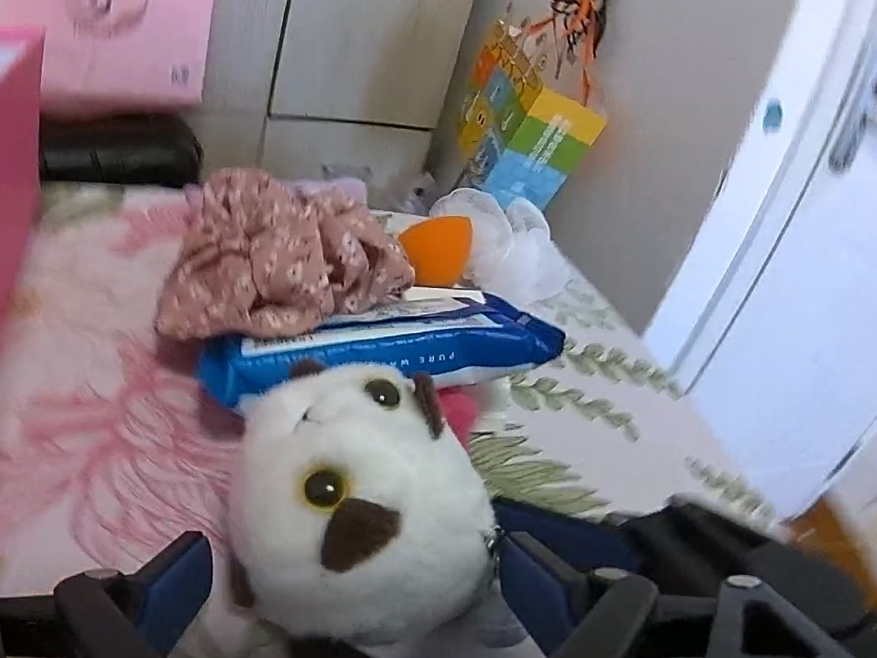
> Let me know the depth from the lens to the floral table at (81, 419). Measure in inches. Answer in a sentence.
The camera sees the floral table at (81, 419) at a depth of 8.5 in.
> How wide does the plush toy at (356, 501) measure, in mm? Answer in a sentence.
A gripper closing on the plush toy at (356, 501) needs an opening of about 62 mm.
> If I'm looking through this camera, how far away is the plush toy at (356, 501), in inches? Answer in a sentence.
The plush toy at (356, 501) appears at a camera distance of 5.0 in.
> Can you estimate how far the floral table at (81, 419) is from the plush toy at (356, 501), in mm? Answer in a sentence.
The distance separating the plush toy at (356, 501) and the floral table at (81, 419) is roughly 136 mm.
